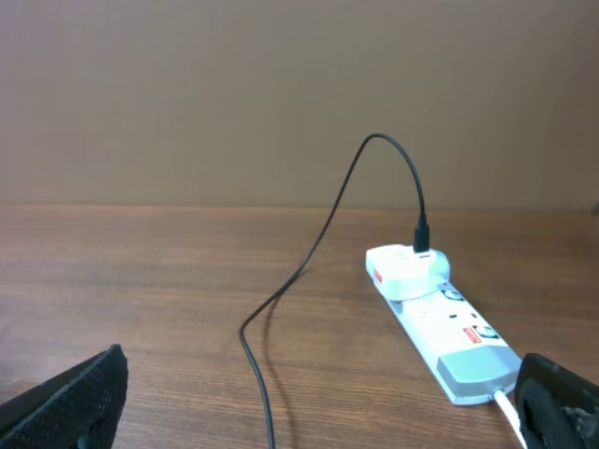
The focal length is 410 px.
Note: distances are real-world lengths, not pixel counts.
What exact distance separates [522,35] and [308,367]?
0.47 m

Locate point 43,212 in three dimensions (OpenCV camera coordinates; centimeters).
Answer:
(-42.6, -2.0, 69.4)

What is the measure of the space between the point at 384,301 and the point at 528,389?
12.89 inches

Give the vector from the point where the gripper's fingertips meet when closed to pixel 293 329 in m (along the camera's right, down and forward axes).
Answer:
(-0.010, 0.065, 0.287)

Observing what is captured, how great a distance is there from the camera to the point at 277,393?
317mm

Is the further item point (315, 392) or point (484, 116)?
point (484, 116)

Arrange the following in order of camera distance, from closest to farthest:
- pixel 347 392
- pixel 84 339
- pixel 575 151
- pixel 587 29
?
pixel 347 392 < pixel 84 339 < pixel 587 29 < pixel 575 151

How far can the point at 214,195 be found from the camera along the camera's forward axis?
2.178 ft

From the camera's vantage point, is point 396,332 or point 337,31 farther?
point 337,31

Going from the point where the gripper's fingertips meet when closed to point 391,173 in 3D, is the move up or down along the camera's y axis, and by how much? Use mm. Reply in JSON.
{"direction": "up", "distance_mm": 109}

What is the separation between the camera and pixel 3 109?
66.9 centimetres

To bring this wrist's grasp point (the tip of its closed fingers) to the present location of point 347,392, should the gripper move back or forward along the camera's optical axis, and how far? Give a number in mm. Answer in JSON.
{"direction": "forward", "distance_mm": 216}

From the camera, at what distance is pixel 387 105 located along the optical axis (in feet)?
1.81

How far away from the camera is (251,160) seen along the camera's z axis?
62.5 centimetres

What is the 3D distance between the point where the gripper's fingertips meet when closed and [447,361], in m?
0.24

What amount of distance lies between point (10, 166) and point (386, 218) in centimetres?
64.1

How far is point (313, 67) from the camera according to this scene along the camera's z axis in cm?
54.8

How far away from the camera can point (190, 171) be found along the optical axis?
0.65 m

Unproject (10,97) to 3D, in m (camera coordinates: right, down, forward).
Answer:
(-0.453, -0.199, 0.657)

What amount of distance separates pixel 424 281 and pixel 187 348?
0.22 metres

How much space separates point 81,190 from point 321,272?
0.48 metres

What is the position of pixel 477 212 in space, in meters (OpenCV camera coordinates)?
(0.261, -0.017, 0.578)

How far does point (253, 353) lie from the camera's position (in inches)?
14.08

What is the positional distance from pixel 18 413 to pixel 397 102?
549 mm

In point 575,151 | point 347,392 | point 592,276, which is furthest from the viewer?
point 575,151

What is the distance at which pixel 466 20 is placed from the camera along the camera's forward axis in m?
0.49

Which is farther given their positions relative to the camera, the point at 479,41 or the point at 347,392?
the point at 479,41
